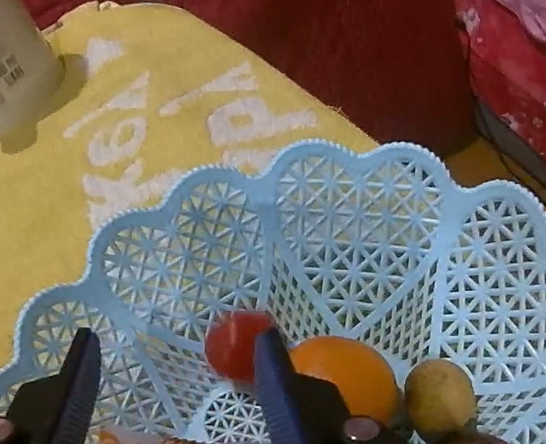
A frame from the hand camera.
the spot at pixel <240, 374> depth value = 17 centimeters
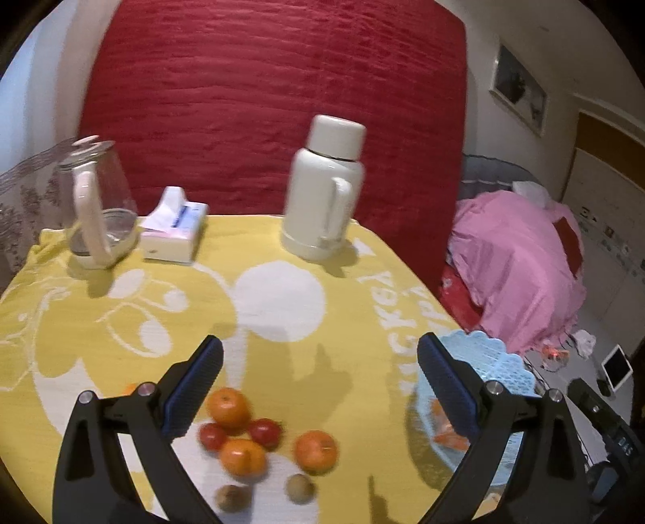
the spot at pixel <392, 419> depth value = 23 centimeters
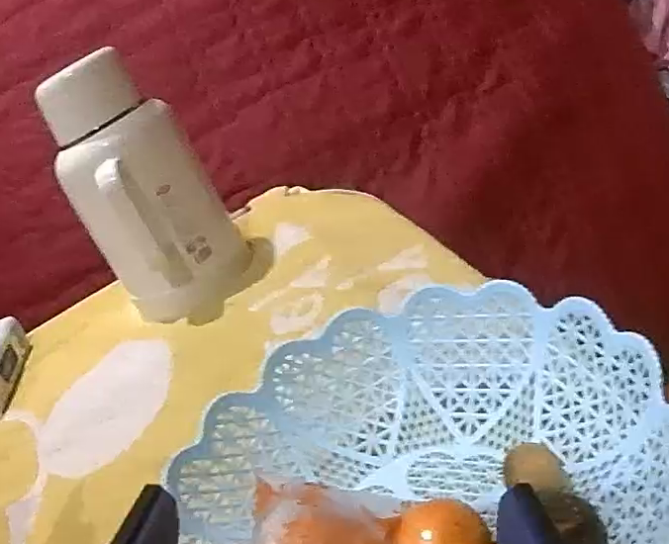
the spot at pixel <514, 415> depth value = 27 centimeters
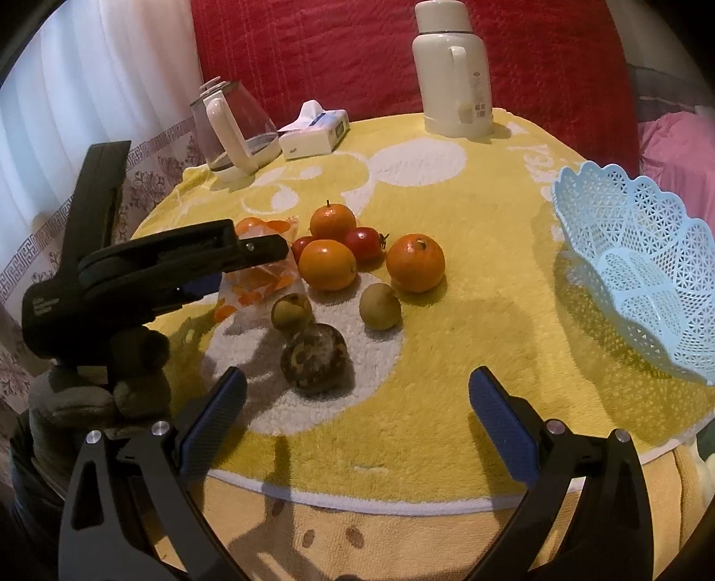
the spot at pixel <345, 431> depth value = 13 centimeters
